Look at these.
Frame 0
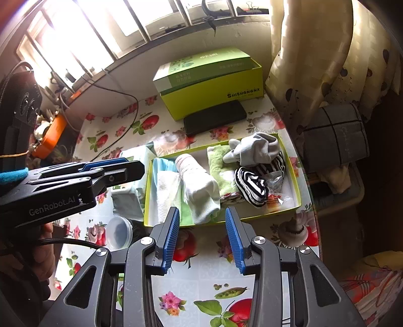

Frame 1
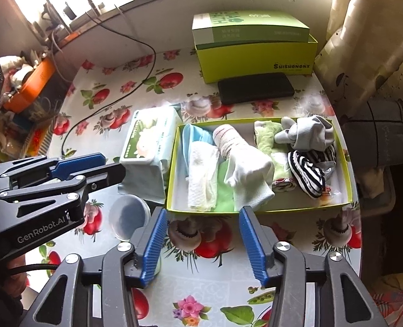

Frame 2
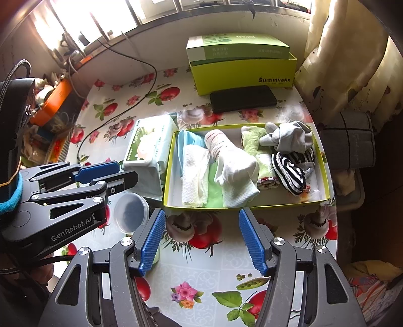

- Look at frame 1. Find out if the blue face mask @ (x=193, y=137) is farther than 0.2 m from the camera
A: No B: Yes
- B
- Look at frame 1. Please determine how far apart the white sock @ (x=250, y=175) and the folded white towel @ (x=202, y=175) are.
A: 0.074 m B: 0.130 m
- A
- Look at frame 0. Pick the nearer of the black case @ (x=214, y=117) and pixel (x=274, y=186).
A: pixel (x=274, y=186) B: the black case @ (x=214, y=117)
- A
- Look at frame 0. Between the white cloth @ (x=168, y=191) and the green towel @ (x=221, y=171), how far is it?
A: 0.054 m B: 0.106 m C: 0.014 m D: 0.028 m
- B
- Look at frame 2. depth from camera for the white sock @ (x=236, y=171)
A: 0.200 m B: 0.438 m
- A
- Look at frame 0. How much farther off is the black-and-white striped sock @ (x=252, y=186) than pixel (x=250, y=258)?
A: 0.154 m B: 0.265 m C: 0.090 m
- A
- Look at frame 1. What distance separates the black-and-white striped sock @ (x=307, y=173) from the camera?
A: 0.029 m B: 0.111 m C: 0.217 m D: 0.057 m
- C
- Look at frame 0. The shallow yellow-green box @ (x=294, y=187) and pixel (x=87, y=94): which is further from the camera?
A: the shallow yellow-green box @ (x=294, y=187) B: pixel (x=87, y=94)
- B
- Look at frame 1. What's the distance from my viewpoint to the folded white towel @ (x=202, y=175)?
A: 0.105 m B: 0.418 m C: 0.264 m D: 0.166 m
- C
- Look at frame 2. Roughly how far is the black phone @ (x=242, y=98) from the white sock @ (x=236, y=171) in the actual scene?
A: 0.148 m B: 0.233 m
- B
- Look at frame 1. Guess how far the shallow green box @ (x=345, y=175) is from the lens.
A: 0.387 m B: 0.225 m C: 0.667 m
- B
